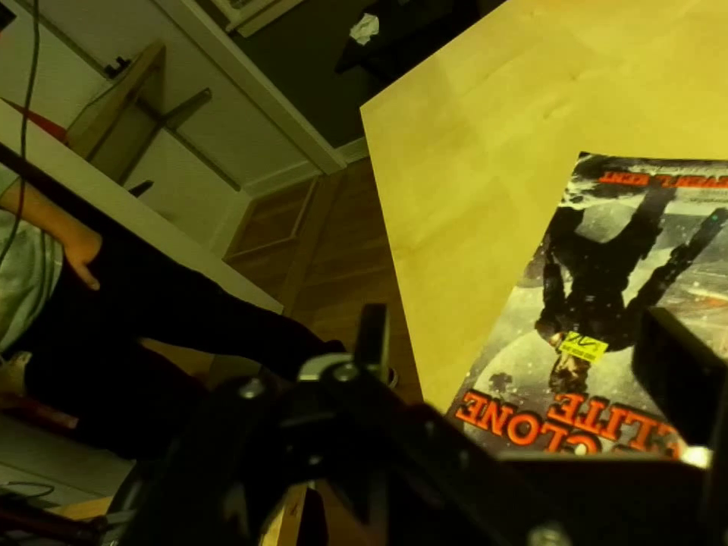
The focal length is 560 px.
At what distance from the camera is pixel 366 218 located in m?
2.38

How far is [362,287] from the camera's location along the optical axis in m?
2.10

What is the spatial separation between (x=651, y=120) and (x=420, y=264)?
0.546 feet

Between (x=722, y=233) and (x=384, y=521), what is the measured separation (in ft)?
0.63

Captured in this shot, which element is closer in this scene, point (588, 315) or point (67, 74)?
point (588, 315)

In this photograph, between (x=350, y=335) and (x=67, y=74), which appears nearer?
(x=350, y=335)

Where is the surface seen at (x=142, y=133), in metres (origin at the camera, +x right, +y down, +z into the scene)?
(-1.023, -0.649, 2.686)

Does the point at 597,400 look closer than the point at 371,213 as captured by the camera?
Yes

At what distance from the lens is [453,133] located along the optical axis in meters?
0.45

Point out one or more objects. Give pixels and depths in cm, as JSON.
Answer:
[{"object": "book", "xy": [616, 299], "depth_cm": 22.7}]

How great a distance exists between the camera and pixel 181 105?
2.70m

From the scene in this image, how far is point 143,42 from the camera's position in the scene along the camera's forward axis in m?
2.46

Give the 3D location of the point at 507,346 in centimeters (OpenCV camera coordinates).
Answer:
(6.5, 3.3, 24.6)

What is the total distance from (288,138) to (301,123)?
13.7 cm

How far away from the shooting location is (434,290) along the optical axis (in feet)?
1.14

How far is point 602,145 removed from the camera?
0.33m

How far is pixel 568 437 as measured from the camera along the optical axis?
0.20m

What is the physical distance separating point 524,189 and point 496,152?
0.06 m
